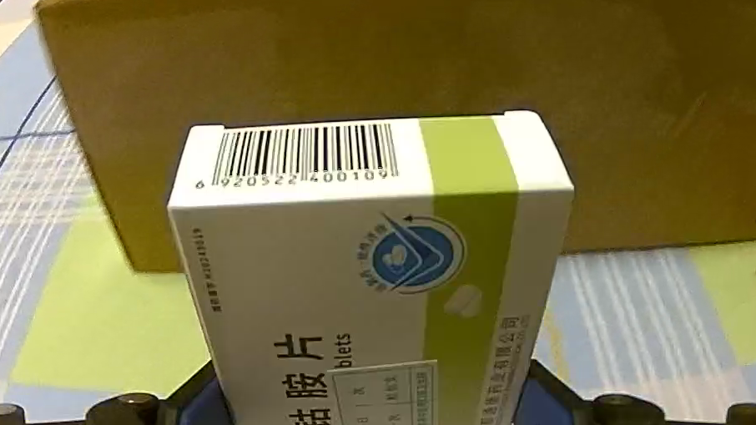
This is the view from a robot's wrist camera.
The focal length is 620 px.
So which one is bigger in real life, the cardboard box at (370,270) or the barcode?
Answer:
the cardboard box
On screen, relative to the cardboard box at (370,270), is the barcode up or down?
Answer:
up
